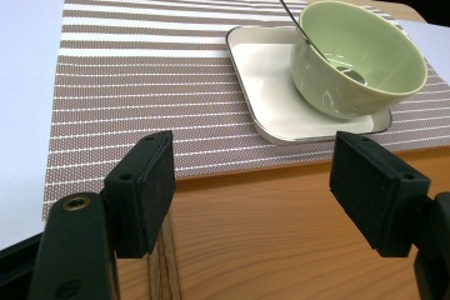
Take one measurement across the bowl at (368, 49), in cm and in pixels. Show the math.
Physical span ≈ 11.5 cm
Edge pixels: (293, 48), (425, 81)
Apparent span = √((425 - 293)² + (81 - 48)²) = 136 px
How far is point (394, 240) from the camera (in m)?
0.076
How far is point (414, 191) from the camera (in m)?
0.072
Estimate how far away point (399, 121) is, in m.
0.292
